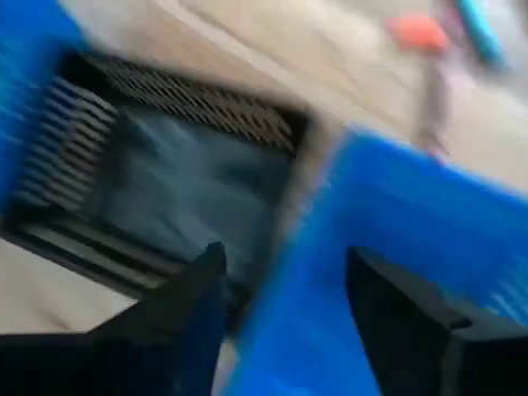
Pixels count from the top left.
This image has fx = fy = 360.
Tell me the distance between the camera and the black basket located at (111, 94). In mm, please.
Around 243 mm
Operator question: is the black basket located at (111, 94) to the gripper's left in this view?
Yep
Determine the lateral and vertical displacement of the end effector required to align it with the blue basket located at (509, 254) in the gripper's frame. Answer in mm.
122 mm right, 38 mm down
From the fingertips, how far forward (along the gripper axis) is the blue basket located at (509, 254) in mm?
Around 69 mm
